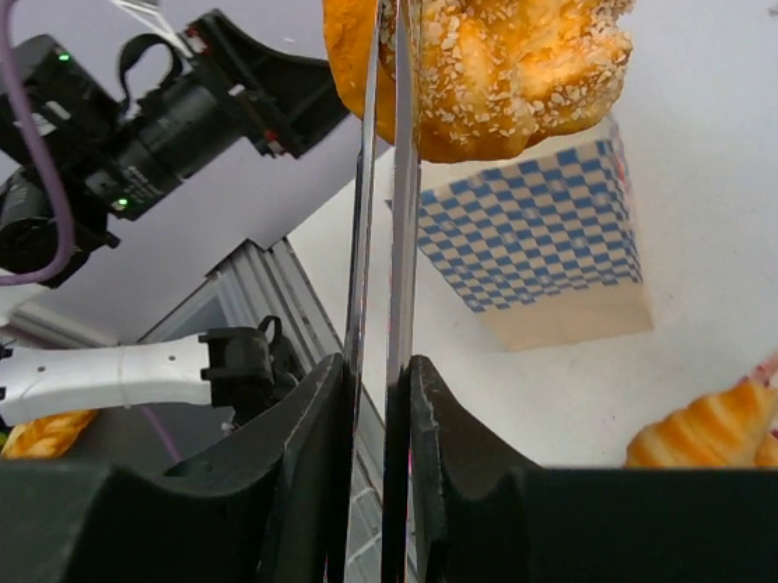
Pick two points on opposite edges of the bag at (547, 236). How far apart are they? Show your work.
Real size ~ 15.2 cm
Edge pixels: (427, 256), (635, 223)
Size in pixels = sqrt((635 - 427)**2 + (256 - 223)**2) = 211 px
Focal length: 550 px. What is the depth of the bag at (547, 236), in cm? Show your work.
Depth = focal length * real size / size in pixels = 550 * 15.2 / 211 = 39.6 cm
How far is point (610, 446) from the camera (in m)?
0.502
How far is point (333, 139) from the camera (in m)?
0.830
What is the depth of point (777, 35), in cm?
60.5
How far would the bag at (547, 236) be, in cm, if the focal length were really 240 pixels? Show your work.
Depth = focal length * real size / size in pixels = 240 * 15.2 / 211 = 17.3 cm
